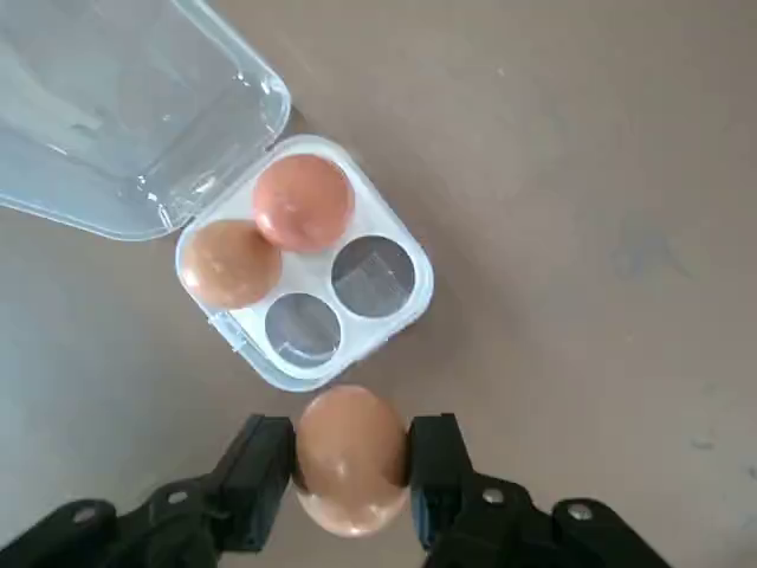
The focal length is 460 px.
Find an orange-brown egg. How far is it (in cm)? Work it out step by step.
Location: (230, 265)
Opposite edges: (197, 232), (260, 298)
Size in the image = √((260 − 197)² + (298 − 232)²) = 91 px
True size ≈ 3.9 cm
Distance = focal length × true size / size in the image = 460 × 3.9 / 91 = 19.7 cm
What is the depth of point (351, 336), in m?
0.228
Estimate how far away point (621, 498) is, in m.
0.274
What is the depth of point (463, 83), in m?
0.223
